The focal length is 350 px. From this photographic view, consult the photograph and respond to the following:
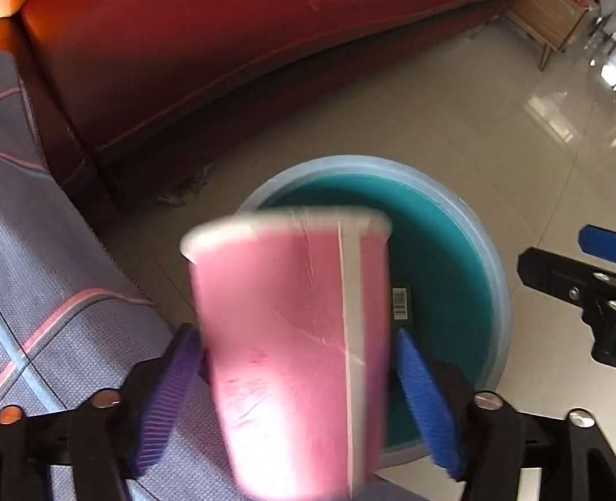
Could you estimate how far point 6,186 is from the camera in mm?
169

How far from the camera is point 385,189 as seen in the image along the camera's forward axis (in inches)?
11.56

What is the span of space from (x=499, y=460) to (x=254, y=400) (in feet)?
0.25

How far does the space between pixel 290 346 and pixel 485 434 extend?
0.196 ft

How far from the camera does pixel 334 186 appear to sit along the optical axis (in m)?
0.28

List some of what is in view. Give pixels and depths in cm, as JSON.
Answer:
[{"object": "blurred pink paper cup", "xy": [293, 356], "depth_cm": 10.1}, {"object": "teal bin", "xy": [492, 271], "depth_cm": 26.3}]

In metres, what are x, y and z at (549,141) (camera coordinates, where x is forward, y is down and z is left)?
(1.037, -0.394, -0.899)

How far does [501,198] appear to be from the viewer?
0.87 metres

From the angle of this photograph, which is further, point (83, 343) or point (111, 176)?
point (111, 176)

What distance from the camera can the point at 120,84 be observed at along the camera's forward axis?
0.33 m

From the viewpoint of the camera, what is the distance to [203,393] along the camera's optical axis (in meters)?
0.16

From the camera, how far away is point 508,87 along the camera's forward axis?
3.648ft

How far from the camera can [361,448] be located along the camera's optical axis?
105 millimetres

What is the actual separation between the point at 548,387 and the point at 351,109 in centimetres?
89.0

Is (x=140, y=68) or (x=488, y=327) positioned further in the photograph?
(x=140, y=68)

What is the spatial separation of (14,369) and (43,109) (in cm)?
30.4

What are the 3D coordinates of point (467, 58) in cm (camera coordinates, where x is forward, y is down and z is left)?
(112.4, -73.9, -63.0)

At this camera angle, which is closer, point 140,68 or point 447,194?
point 447,194
